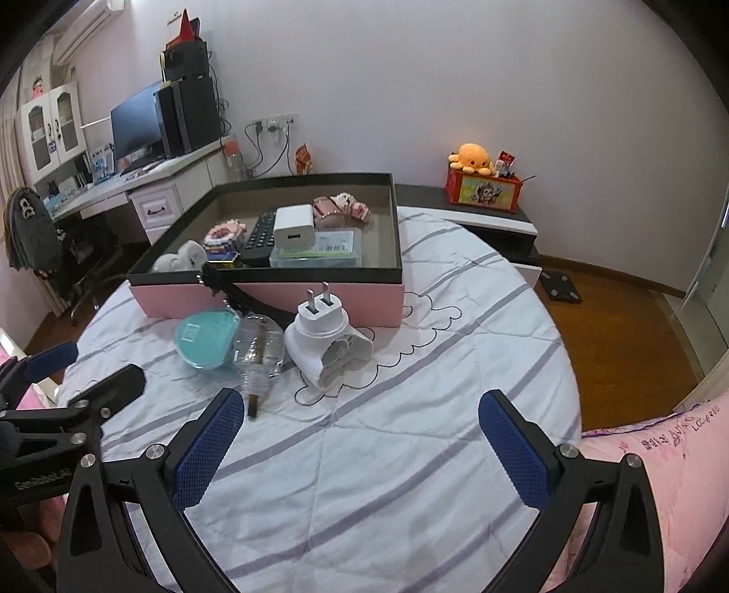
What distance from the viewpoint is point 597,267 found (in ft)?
4.635

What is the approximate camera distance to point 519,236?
3.446 ft

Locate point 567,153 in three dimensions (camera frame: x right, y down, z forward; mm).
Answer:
(1102, -841, 1002)

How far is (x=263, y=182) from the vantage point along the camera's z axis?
0.381m

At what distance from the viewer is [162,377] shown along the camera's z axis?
203 mm

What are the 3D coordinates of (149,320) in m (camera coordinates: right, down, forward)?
(-0.237, 0.009, 0.252)

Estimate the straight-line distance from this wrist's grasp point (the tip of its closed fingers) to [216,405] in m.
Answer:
0.066

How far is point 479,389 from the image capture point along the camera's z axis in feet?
0.631

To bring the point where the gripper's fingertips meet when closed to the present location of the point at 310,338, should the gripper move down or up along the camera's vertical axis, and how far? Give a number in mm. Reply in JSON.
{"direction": "up", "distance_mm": 19}

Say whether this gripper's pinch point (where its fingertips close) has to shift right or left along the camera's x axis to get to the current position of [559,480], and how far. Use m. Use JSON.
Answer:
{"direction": "right", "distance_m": 0.055}

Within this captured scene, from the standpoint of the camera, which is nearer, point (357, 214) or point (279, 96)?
point (357, 214)

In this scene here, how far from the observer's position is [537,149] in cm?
104.4

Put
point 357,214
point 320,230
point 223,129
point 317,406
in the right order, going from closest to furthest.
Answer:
point 317,406 → point 320,230 → point 357,214 → point 223,129

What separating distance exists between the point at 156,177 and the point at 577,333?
2050mm

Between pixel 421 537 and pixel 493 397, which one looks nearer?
pixel 493 397

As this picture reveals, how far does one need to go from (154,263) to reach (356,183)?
0.963ft

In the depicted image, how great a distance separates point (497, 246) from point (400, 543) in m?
1.216

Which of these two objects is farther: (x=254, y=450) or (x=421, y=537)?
(x=254, y=450)

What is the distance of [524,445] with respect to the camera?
7.0cm

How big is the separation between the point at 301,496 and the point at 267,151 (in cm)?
151.9

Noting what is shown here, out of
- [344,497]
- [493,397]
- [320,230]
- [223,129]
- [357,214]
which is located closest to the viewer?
[493,397]

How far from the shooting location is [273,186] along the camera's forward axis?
1.260 feet

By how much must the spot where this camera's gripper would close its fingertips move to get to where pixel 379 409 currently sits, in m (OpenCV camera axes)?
(0.013, 0.030, 0.057)

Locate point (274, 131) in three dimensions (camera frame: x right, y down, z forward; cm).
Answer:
(-43.1, -91.8, 116.1)

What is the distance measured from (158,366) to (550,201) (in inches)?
69.12

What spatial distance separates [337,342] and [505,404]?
13.4 cm

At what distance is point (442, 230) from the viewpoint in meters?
0.351
